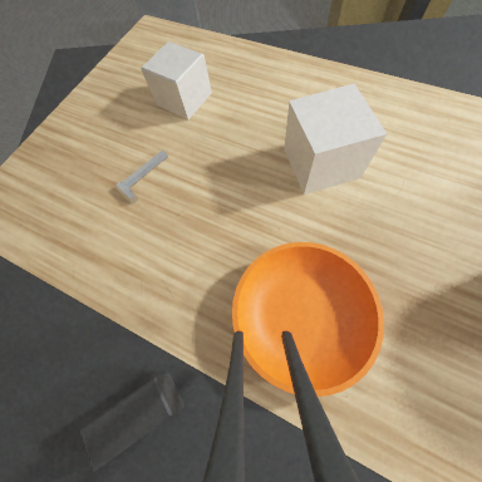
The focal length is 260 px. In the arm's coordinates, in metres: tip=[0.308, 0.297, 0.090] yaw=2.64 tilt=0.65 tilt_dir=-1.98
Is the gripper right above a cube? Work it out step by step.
Cube: at (332, 137)
Where the gripper would land, going straight down: (262, 336)
Offset right in the picture ≈ 0.045 m
Offset up in the picture ≈ 0.111 m
Picture right, in the arm's axes = (cos(yaw), sin(yaw)) = (cos(2.64), sin(2.64)) = (-0.877, 0.481)
Picture up, in the arm's axes = (-sin(yaw), cos(yaw)) = (-0.481, -0.877)
Move = offset right × picture right + offset up × picture up = 0.045 × (-0.877, 0.481) + 0.111 × (-0.481, -0.877) = (-0.093, -0.076) m
Target = tip + move = (0.308, 0.297) + (-0.093, -0.076) = (0.215, 0.221) m
Length of the move = √((-0.093)² + (-0.076)²) = 0.120 m
Lined up (within 0.02 m)? 0.120 ≥ 0.02, so no
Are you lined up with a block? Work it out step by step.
Block: at (177, 79)
Where the gripper would land, going straight down: (262, 336)
Offset right in the picture ≈ -0.059 m
Offset up in the picture ≈ 0.182 m
Picture right, in the arm's axes = (cos(yaw), sin(yaw)) = (cos(2.64), sin(2.64)) = (-0.877, 0.481)
Picture up, in the arm's axes = (-sin(yaw), cos(yaw)) = (-0.481, -0.877)
Move = offset right × picture right + offset up × picture up = -0.059 × (-0.877, 0.481) + 0.182 × (-0.481, -0.877) = (-0.036, -0.188) m
Target = tip + move = (0.308, 0.297) + (-0.036, -0.188) = (0.272, 0.109) m
Length of the move = √((-0.036)² + (-0.188)²) = 0.191 m
Lined up (within 0.02 m)? 0.191 ≥ 0.02, so no
